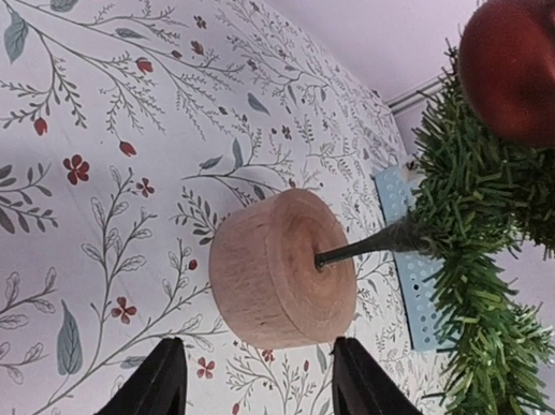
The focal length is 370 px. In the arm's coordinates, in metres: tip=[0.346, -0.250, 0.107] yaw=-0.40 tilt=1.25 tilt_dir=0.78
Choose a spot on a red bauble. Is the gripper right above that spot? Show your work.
Red bauble: pixel (530, 67)
Spot straight below the gripper: (99, 360)
Error right in the image ≈ 0.004 m
Error up in the image ≈ 0.055 m
Image right, in the arm's axes = (cos(yaw), sin(yaw)) = (cos(-0.40), sin(-0.40)) = (0.921, -0.389)
Image up, in the arm's axes = (-sin(yaw), cos(yaw)) = (0.389, 0.921)
Move = error right × image right + error up × image up = 0.004 × (0.921, -0.389) + 0.055 × (0.389, 0.921) = (0.025, 0.049) m
Target = tip + move = (0.346, -0.250) + (0.025, 0.049) = (0.371, -0.201) m
Length of the move = √(0.025² + 0.049²) = 0.055 m
Lined up (within 0.02 m)? 0.055 ≥ 0.02, so no
